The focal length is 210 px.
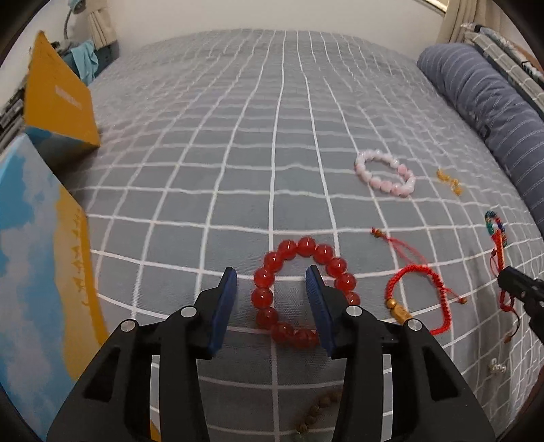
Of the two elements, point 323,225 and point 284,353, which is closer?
point 284,353

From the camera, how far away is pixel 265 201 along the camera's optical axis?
173 mm

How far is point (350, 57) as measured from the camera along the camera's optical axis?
1.688ft

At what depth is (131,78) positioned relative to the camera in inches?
18.19

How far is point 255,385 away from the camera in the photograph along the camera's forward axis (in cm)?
9.7

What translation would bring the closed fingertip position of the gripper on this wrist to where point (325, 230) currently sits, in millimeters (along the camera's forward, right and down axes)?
(27, 42, -30)

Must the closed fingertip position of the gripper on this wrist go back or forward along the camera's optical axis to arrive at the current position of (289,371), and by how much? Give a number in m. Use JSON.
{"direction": "back", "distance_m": 0.028}

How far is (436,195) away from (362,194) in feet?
0.359

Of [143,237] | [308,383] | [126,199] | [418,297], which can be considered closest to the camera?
[308,383]

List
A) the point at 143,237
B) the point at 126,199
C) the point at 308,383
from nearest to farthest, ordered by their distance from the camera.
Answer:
the point at 308,383 → the point at 143,237 → the point at 126,199

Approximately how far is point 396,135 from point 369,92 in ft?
0.643

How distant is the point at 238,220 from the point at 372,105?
36.1 centimetres

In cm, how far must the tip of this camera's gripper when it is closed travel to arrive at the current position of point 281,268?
1.3

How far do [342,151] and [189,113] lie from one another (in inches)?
9.06

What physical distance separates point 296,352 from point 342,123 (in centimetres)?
28.5

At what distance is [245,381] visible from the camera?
98mm

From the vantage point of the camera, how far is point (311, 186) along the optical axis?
0.185m

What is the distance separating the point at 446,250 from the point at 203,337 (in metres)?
0.212

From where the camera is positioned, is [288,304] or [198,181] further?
[198,181]

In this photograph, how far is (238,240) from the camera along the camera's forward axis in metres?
0.151

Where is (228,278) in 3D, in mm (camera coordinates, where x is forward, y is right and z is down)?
(107, -22, 30)

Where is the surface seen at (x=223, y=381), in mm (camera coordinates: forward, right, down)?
(98, -29, 96)

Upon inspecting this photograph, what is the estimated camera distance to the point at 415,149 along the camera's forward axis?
24.5 cm

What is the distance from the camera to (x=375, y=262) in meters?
0.142

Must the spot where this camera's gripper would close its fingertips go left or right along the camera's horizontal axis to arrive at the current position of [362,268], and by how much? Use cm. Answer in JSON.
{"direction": "right", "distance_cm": 6.7}

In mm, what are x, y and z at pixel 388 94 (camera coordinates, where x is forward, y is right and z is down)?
(382, 288, -316)

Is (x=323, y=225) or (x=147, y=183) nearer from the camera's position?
(x=323, y=225)
